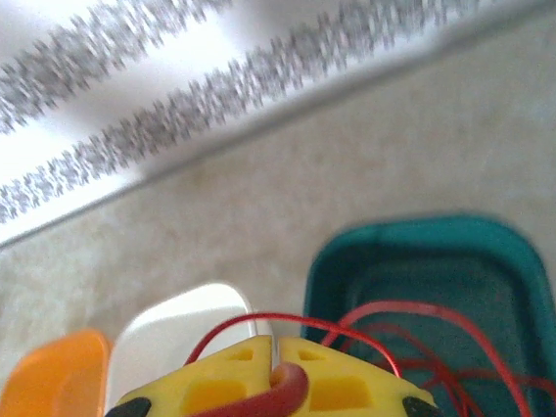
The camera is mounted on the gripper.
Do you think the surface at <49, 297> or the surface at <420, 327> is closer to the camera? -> the surface at <420, 327>
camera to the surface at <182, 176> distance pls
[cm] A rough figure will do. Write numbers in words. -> fifty-seven centimetres
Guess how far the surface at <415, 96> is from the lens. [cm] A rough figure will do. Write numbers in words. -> forty-five centimetres
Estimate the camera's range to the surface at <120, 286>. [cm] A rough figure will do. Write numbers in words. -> fifty-one centimetres
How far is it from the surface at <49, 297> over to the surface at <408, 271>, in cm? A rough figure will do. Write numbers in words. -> fifty-three centimetres
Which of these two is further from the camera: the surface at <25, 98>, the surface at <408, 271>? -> the surface at <25, 98>
